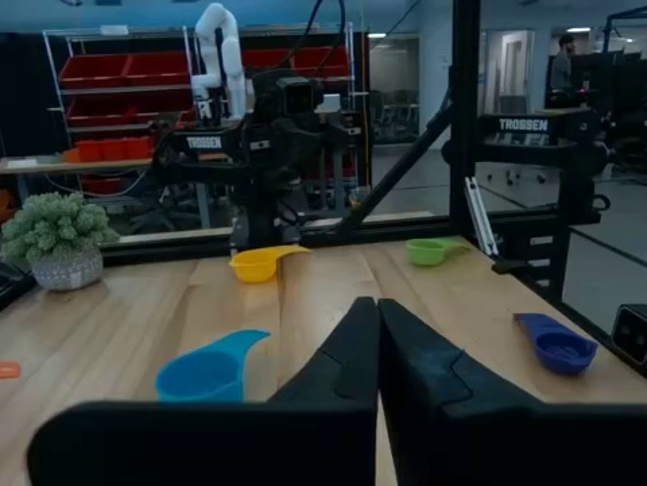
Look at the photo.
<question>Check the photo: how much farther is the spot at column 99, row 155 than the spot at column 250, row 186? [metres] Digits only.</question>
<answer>2.28</answer>
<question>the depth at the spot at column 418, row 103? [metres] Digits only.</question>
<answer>4.84</answer>
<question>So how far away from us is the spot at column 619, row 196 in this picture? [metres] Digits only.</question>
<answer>4.10</answer>
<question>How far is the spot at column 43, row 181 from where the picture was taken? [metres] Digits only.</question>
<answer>3.17</answer>
